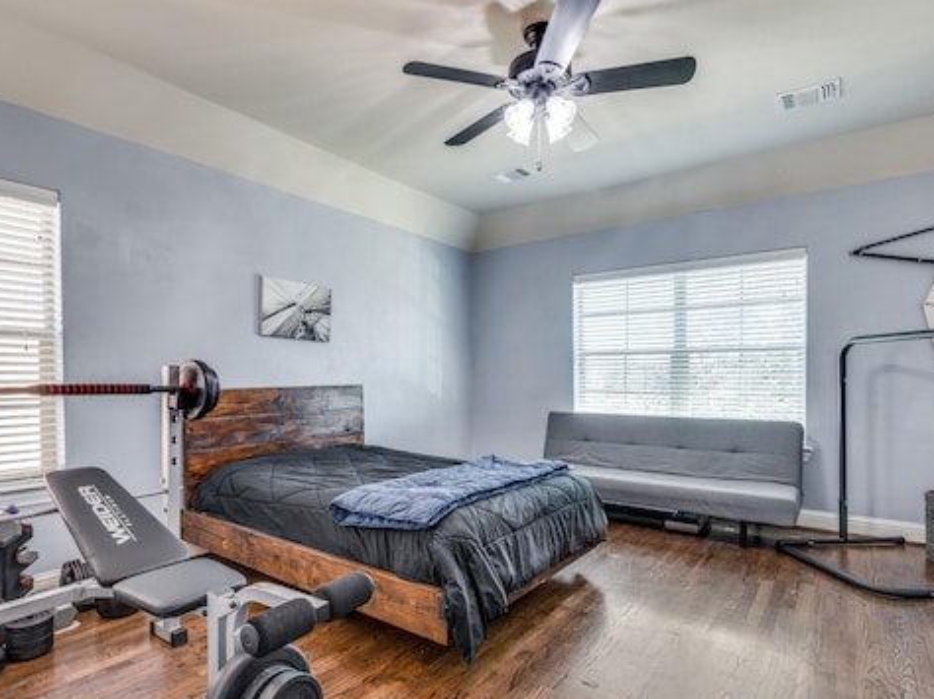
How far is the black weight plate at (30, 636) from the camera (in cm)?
231.4
